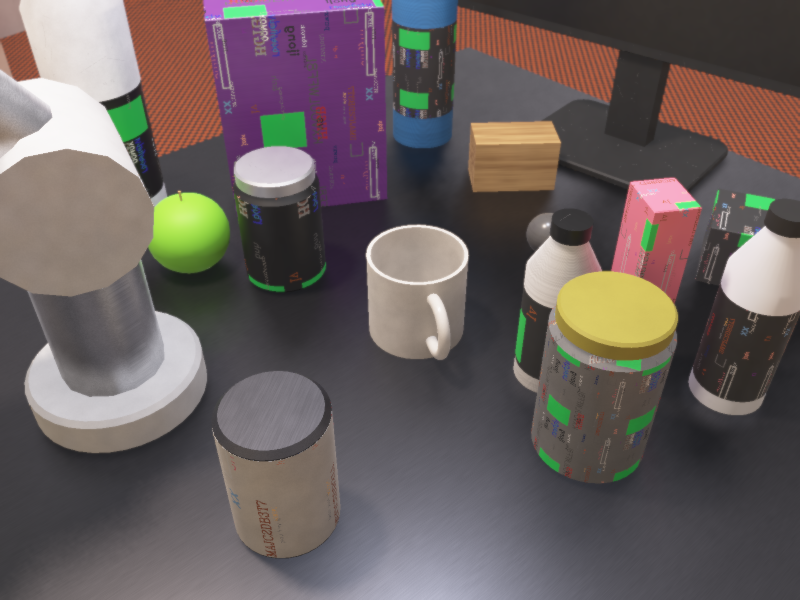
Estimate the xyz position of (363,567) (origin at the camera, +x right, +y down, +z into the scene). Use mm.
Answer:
(-24, 178, 511)

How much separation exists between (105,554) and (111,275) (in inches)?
7.44

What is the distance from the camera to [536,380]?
627 mm

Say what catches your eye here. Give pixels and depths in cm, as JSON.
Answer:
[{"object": "mug", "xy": [417, 302], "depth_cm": 62.6}]

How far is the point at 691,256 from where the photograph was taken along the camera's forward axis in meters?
0.782

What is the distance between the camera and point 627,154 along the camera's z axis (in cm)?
92.8

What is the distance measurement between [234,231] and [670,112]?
8.507 ft

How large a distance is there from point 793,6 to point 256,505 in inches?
27.03

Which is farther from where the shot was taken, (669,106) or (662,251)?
(669,106)

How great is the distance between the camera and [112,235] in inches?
19.32

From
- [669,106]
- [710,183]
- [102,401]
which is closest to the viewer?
[102,401]

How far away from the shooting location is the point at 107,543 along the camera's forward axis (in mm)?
526

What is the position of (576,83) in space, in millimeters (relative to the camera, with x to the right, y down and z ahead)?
(740, -907, 3217)

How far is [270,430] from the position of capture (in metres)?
0.460

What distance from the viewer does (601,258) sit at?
0.780 metres

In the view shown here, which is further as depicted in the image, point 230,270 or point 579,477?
point 230,270

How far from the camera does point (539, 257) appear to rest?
0.576 m

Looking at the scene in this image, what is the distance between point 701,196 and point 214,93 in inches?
103.80
